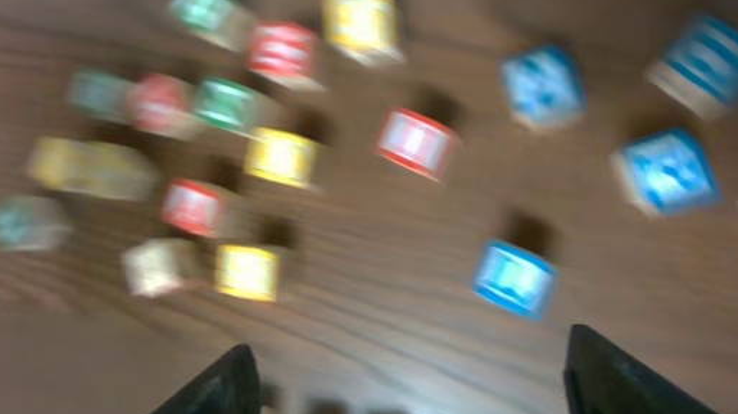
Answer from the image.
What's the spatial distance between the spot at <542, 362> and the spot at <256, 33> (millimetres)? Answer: 286
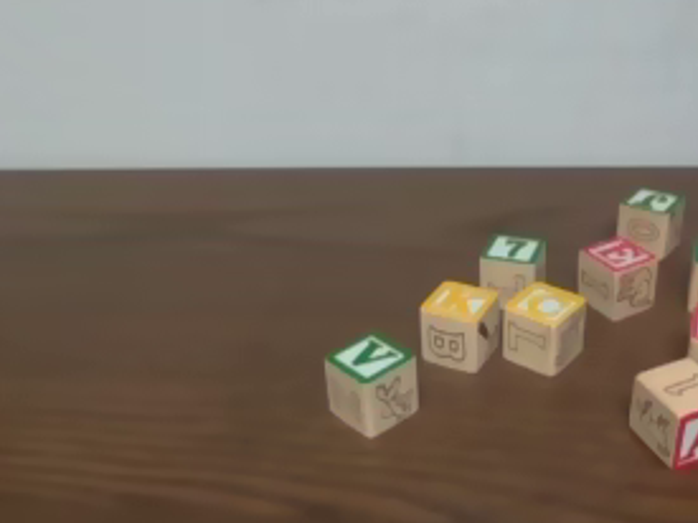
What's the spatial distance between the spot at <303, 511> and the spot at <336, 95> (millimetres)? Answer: 361
